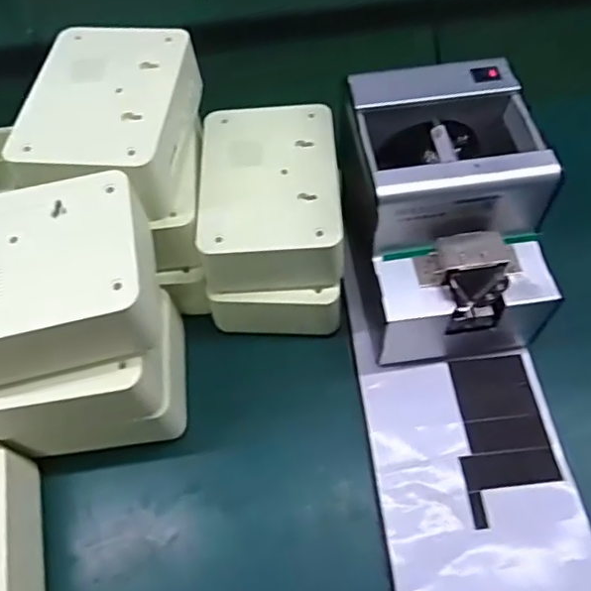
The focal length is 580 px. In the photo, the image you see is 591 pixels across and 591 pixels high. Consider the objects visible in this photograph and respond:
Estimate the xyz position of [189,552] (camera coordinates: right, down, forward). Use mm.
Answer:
(-73, 177, 415)

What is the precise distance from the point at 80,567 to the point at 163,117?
0.31 m

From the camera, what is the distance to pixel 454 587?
39.1 cm

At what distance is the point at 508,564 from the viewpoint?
39.0 centimetres

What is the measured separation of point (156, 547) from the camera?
0.41m

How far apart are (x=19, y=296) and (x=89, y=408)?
12.4 cm

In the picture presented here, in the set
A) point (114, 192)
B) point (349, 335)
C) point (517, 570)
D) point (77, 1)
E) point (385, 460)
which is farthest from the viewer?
point (77, 1)

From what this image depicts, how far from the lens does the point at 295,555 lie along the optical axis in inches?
16.29

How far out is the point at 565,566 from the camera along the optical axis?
393mm

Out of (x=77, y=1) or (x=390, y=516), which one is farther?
(x=77, y=1)

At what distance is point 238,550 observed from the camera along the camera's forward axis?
41.7 centimetres

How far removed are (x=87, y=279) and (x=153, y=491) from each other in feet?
0.60

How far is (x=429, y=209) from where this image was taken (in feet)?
1.27

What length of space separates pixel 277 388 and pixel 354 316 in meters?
0.09

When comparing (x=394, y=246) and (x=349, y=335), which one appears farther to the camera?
(x=349, y=335)

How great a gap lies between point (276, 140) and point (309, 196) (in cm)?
6.2

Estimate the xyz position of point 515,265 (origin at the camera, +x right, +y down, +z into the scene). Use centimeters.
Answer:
(15.6, -2.2, 41.1)

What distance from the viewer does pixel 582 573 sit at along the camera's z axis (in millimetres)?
391

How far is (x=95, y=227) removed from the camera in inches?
13.33

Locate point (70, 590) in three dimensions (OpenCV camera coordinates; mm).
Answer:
(-149, 194, 399)

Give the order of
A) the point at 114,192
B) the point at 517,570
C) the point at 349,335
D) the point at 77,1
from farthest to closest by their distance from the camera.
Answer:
the point at 77,1 > the point at 349,335 > the point at 517,570 > the point at 114,192

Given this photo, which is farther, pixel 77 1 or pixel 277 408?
pixel 77 1

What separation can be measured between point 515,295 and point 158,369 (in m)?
0.25
